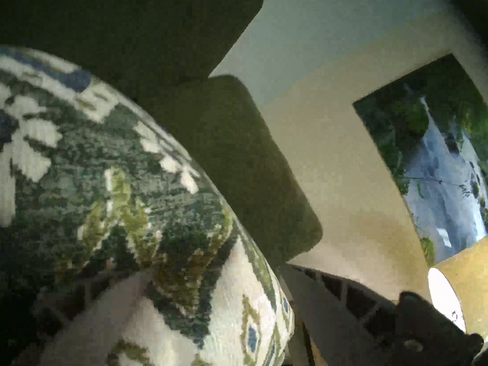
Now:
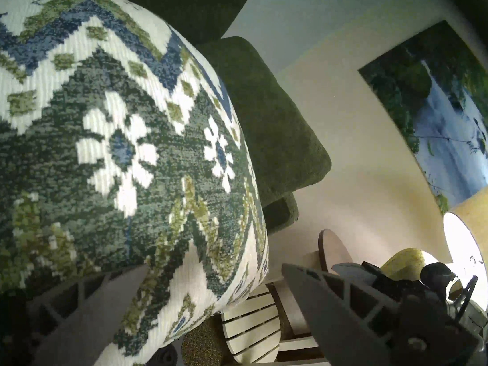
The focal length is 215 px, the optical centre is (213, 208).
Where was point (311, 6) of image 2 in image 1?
[310, 33]
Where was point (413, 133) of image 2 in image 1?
[404, 174]
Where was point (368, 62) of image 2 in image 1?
[363, 96]
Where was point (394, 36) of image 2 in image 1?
[393, 70]
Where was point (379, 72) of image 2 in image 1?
[374, 108]
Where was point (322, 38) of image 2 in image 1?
[317, 68]
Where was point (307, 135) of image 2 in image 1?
[298, 208]
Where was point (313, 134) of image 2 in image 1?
[305, 205]
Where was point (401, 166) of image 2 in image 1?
[388, 207]
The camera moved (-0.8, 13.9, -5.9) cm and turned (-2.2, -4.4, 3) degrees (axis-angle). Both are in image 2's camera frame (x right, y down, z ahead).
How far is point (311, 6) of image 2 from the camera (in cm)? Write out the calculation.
In image 1: (310, 33)
Lens distortion: too large to triangulate
Depth ≈ 97.5 cm
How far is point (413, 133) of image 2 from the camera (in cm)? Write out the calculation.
In image 1: (404, 174)
Lens distortion: too large to triangulate
Depth ≈ 99.7 cm
